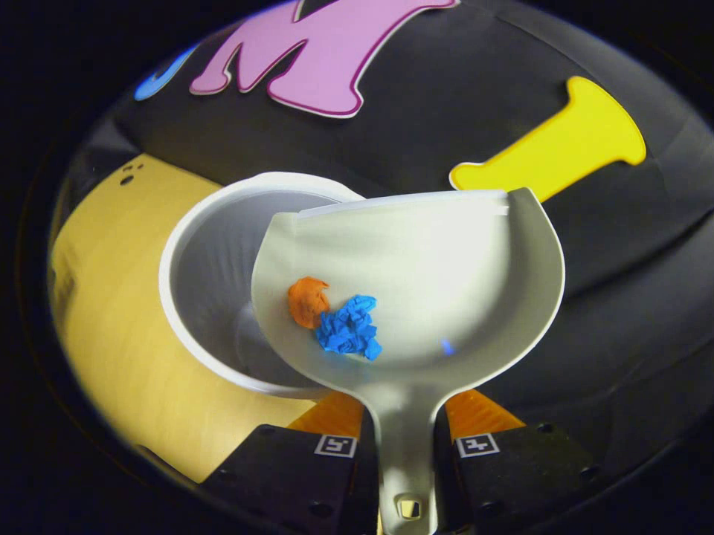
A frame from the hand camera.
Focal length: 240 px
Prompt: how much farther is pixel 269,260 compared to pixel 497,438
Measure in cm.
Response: 12.7 cm

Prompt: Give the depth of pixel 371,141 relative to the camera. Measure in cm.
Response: 31.8 cm

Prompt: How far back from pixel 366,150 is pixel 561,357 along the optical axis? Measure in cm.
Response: 5.8 cm

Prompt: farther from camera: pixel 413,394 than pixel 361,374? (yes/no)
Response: no

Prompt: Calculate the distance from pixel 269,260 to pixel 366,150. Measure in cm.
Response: 26.6 cm

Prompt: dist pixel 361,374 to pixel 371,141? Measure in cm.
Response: 34.7 cm

